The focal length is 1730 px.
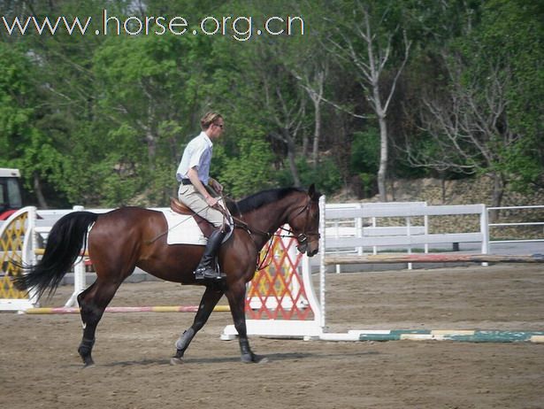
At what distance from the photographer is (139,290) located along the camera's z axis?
112ft

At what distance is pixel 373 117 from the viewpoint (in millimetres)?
76000

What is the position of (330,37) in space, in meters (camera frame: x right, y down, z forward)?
(2.49, -7.13, 73.94)

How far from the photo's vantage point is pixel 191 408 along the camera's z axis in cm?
1296

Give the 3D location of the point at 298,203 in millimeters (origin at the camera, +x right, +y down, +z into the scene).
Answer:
(286, -14, 18672)

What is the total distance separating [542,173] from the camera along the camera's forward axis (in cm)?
6119

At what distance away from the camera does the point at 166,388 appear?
14.7m

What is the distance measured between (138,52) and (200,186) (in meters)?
54.8

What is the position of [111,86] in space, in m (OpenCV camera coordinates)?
(-6.95, -5.13, 75.12)

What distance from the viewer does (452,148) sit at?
239ft

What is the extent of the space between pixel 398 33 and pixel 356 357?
59.2m

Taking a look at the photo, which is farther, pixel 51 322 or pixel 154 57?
pixel 154 57

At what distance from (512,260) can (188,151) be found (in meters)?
4.39

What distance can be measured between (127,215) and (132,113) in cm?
5728

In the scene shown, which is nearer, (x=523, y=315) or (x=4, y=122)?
(x=523, y=315)

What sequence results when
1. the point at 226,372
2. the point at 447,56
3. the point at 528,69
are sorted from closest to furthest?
the point at 226,372 < the point at 528,69 < the point at 447,56

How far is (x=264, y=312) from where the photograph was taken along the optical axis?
22047 mm

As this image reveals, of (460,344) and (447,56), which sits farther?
(447,56)

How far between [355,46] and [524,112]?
53.0 feet

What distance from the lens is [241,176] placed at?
73375 millimetres

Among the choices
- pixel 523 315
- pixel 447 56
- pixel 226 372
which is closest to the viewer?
pixel 226 372

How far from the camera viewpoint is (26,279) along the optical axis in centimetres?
1847

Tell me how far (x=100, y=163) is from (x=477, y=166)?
804 inches
